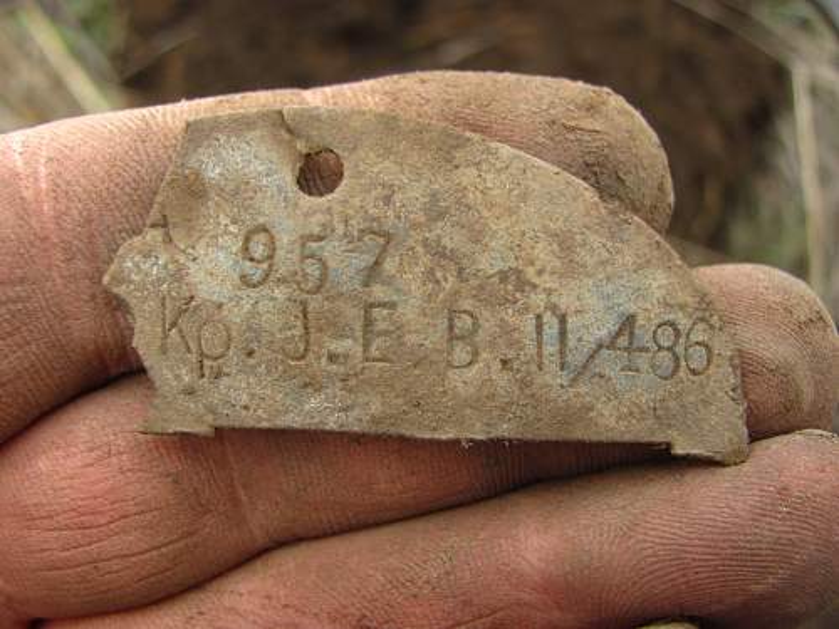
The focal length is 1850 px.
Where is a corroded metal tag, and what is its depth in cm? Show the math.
Pixel: (413, 294)
Edge pixels: (126, 244), (730, 354)
Size in pixels = sqrt((730 - 126)^2 + (354 - 244)^2) = 614 px
Actual size: about 5.4 cm
Depth = focal length * actual size / size in pixels = 1850 * 5.4 / 614 = 16.3 cm
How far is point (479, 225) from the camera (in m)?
0.163
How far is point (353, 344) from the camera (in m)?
0.163
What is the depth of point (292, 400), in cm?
16.3
